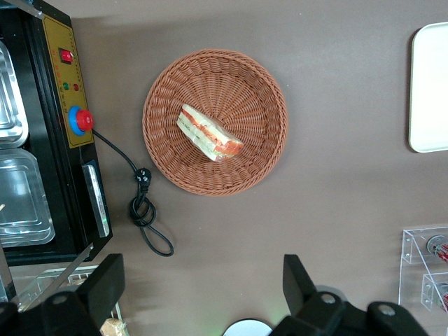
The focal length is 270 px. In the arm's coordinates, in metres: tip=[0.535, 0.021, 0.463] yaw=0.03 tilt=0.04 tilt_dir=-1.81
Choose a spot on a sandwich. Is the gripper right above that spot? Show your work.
Sandwich: pixel (208, 134)
Spot straight below the gripper: (219, 163)
Gap right in the image ≈ -0.019 m
Gap up in the image ≈ 0.052 m
Image right, in the arm's axes = (cos(yaw), sin(yaw)) = (cos(0.03), sin(0.03)) = (1.000, 0.030)
Image up, in the arm's axes = (-sin(yaw), cos(yaw)) = (-0.030, 1.000)
Move = gap right × image right + gap up × image up = -0.019 × (1.000, 0.030) + 0.052 × (-0.030, 1.000) = (-0.021, 0.051) m
Goal = tip + move = (0.535, 0.021) + (-0.021, 0.051) = (0.514, 0.072) m
Distance to move = √((-0.021)² + 0.051²) = 0.055 m
Lined up (within 0.02 m)? 0.055 ≥ 0.02, so no
